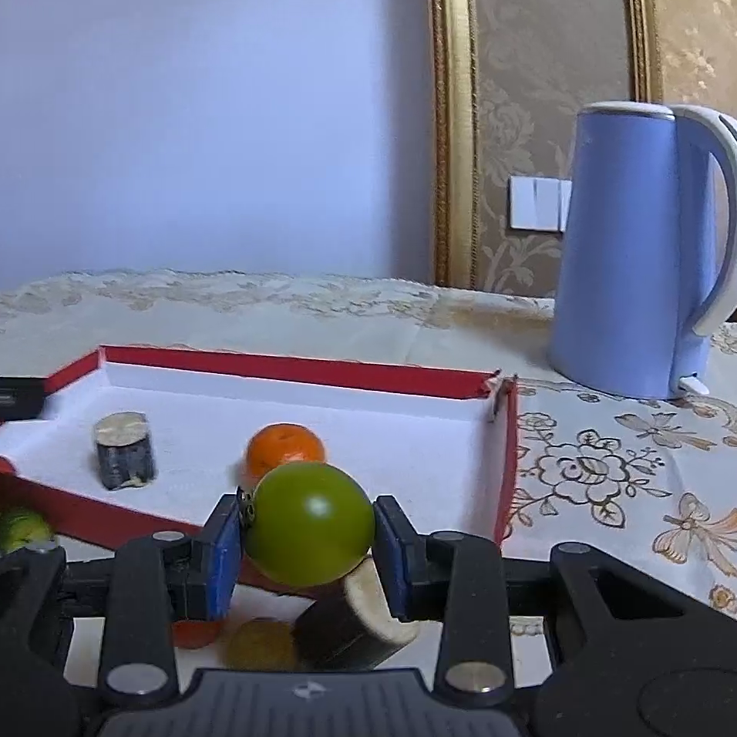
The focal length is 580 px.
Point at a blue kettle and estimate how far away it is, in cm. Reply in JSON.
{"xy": [641, 304], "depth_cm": 38.6}
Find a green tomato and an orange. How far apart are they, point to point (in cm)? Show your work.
Green tomato: at (311, 516), depth ≈ 12.5 cm
Orange: at (281, 443), depth ≈ 30.2 cm
Difference in the image plane ≈ 1.6 cm
Depth difference = 30.2 - 12.5 = 17.7 cm
Straight-line distance = √(difference in the image plane² + depth difference²) = √(1.6² + 17.7²) = 17.8 cm
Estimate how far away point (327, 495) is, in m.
0.127
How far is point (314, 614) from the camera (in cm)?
19.1
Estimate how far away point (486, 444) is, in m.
0.346
